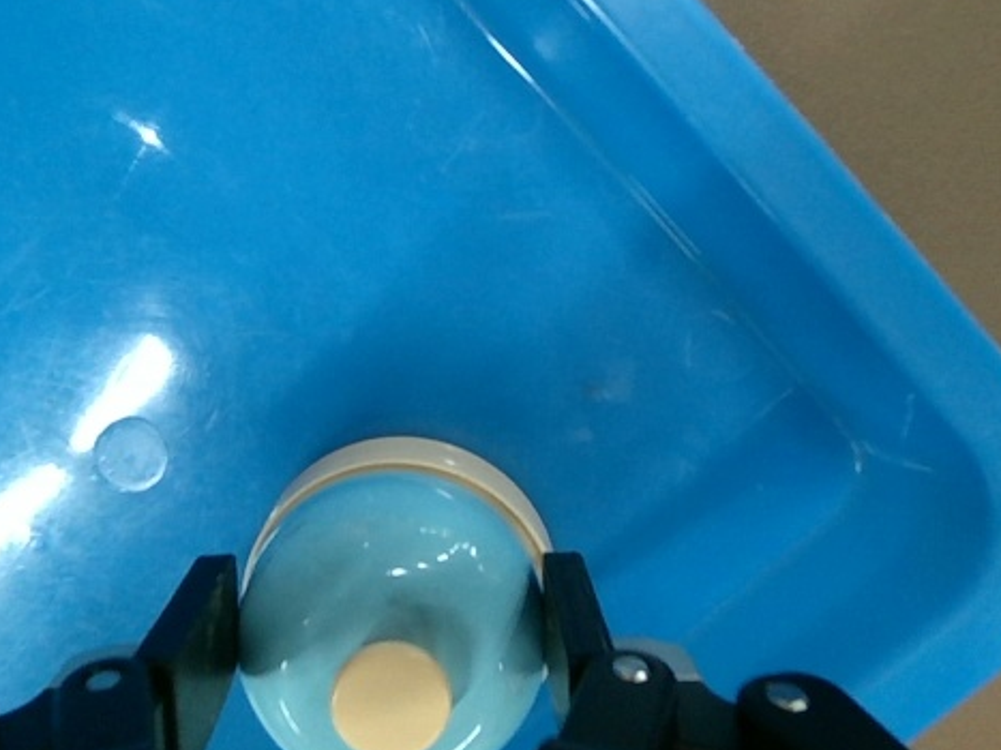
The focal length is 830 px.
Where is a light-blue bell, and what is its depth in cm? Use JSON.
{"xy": [389, 598], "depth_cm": 13.3}
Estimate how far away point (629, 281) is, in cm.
16.7
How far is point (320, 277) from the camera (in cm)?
16.9
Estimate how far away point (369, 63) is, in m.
0.163
